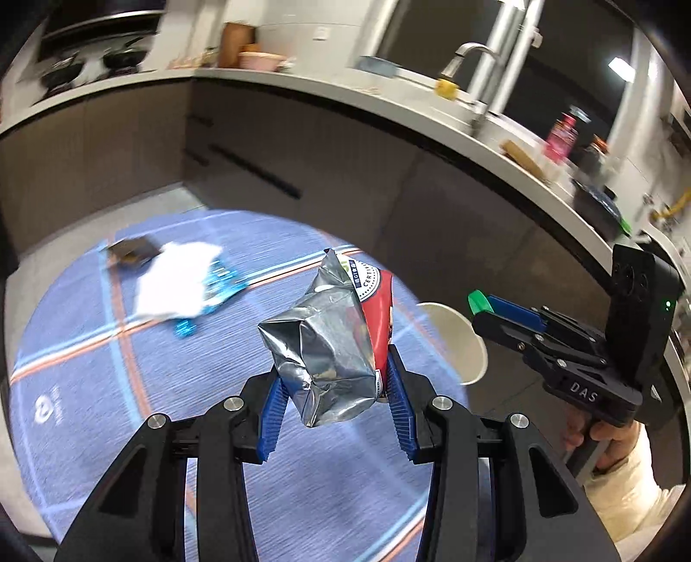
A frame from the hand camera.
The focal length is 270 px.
Find a white wrapper and give the pixel. Answer in JSON.
=> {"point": [177, 281]}
how far is the spot at pixel <305, 78> from the spot at pixel <486, 123> in real life
(in millimeters) Answer in JSON.
=> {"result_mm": 735}
Find a dark scrap. Give the pixel, then the depth in millimeters. Answer in JSON.
=> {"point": [131, 250], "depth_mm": 240}
Find a blue wrapper and give the pixel. Answer in JSON.
=> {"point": [216, 289]}
Give a pixel on the bin, and its distance along the optical axis in millimeters. Answer in JSON.
=> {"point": [458, 341], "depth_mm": 534}
I'd like the distance from the camera to the spot at pixel <532, 324>. (in millimeters) Answer in JSON.
=> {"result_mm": 164}
